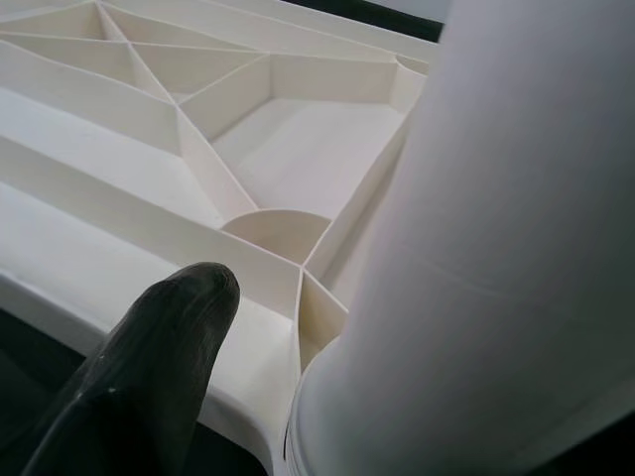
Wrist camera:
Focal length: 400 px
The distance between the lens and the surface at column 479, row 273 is 61 millimeters.
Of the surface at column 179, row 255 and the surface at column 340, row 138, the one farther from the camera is the surface at column 340, row 138.
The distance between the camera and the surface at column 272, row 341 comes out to 125 millimeters.
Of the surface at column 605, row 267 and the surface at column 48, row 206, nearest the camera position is the surface at column 605, row 267.
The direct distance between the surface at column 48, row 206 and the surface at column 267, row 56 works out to 178 millimeters.
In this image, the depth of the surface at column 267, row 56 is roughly 279 millimeters.
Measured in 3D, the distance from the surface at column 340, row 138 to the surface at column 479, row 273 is 206 millimeters.
